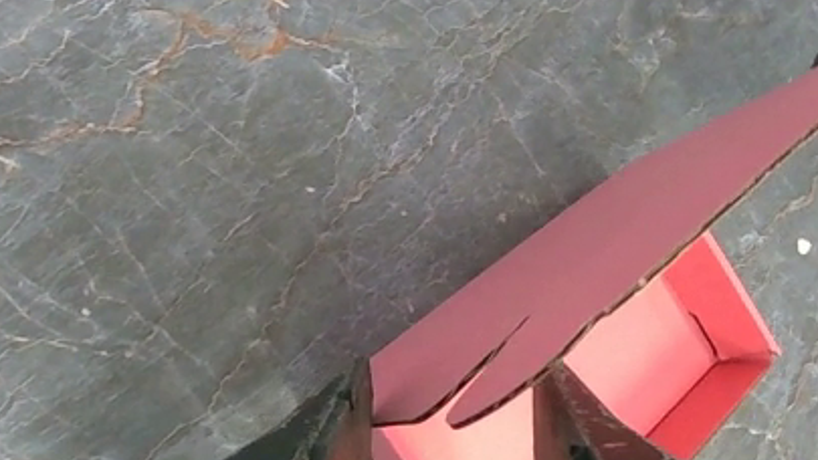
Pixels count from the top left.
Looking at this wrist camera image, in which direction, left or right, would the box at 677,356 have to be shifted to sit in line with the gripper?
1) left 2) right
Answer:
1)
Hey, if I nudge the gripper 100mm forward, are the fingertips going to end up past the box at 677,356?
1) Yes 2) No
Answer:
1)
